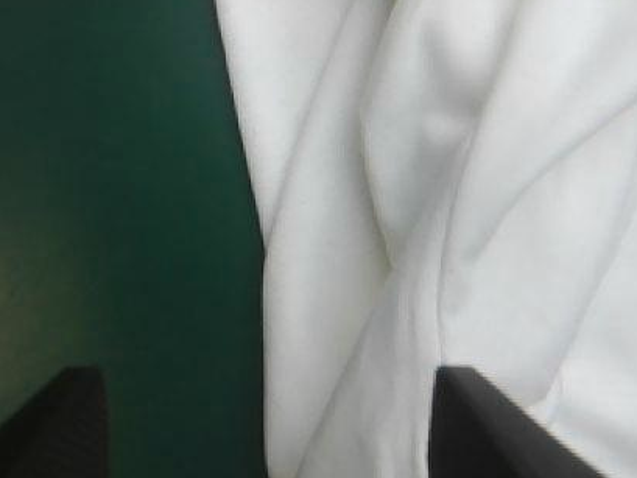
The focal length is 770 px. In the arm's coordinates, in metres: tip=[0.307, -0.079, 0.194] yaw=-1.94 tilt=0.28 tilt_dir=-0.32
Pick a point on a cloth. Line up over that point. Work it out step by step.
Cloth: pixel (502, 100)
Going straight down, the gripper lands at: (276, 290)
Error right in the picture ≈ 0.058 m
Error up in the picture ≈ 0.053 m
Picture right, in the arm's axes = (cos(yaw), sin(yaw)) = (cos(-1.94), sin(-1.94)) = (-0.361, -0.933)
Picture up, in the arm's axes = (-sin(yaw), cos(yaw)) = (0.933, -0.361)
Move = error right · picture right + error up · picture up = 0.058 · (-0.361, -0.933) + 0.053 · (0.933, -0.361) = (0.029, -0.073) m
New position = tip + move = (0.307, -0.079) + (0.029, -0.073) = (0.336, -0.152) m
Length of the move = √(0.029² + (-0.073)²) = 0.079 m
Lined up before moving (within 0.02 m)? 0.079 ≥ 0.02, so no
